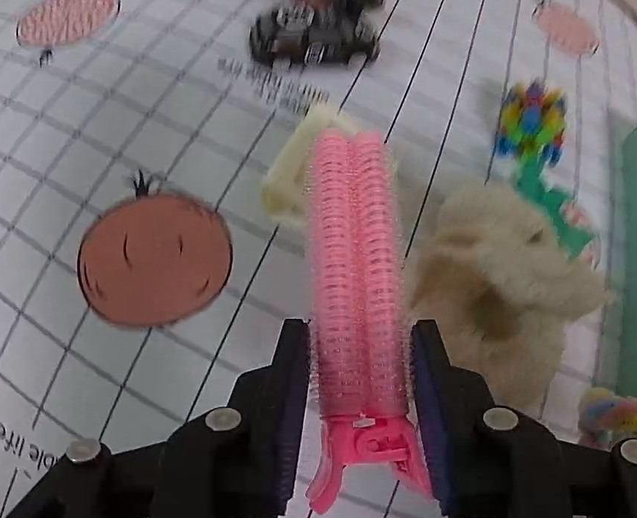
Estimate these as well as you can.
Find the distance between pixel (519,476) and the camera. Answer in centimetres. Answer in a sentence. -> Along the camera's viewing axis, pixel (519,476) is 6.5 centimetres out.
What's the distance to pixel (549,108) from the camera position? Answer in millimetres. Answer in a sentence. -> The camera sees pixel (549,108) at a depth of 218 millimetres.
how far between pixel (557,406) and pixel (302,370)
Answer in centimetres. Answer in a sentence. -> In the real scene, pixel (557,406) and pixel (302,370) are separated by 15.2 centimetres, point to point.
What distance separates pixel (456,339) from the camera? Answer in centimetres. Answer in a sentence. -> The range from the camera to pixel (456,339) is 17.4 centimetres.
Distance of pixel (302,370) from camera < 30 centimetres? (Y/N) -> Y
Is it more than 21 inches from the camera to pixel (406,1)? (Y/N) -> N
